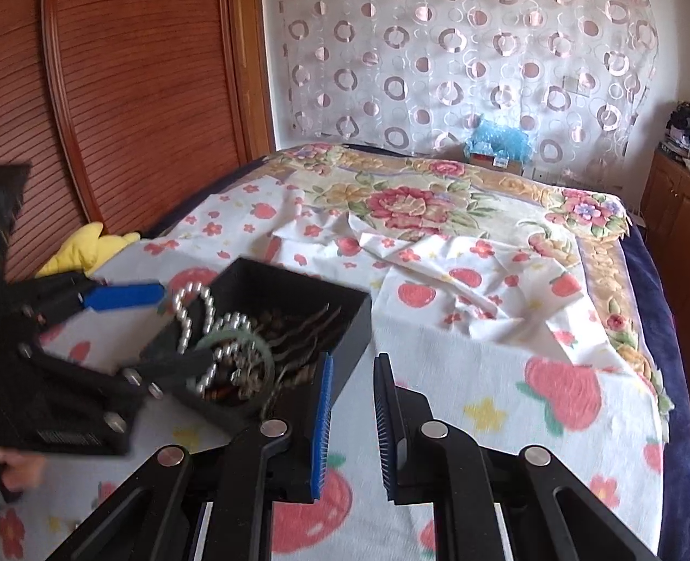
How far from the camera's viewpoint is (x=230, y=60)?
1038 millimetres

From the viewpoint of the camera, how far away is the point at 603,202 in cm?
93.8

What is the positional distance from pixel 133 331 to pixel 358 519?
28.3 centimetres

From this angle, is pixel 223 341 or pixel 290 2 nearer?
pixel 223 341

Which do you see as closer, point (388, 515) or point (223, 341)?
point (388, 515)

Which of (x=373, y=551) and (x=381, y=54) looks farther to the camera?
(x=381, y=54)

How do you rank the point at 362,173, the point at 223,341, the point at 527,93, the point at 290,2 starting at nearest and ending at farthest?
the point at 223,341, the point at 362,173, the point at 527,93, the point at 290,2

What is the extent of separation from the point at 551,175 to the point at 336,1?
163.5 cm

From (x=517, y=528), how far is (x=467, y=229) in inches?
36.97

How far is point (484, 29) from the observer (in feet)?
4.303

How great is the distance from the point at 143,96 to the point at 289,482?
3.678ft

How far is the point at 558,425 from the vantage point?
199 mm

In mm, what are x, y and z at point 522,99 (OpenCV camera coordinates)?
(985, -1011, 1483)

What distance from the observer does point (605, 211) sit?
90.7 centimetres

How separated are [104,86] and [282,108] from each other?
1.608m

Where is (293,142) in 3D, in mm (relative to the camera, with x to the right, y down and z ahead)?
(-369, -975, 2228)

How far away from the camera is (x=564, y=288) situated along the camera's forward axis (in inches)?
23.12

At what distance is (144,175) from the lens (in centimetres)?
88.8

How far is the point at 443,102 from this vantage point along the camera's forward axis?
5.498 feet

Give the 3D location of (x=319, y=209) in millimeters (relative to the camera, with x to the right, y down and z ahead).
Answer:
(-82, -222, 1042)

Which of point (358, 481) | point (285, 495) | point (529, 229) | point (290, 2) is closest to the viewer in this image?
point (285, 495)

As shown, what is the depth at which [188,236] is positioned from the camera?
792mm

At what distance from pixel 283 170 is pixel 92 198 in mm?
696
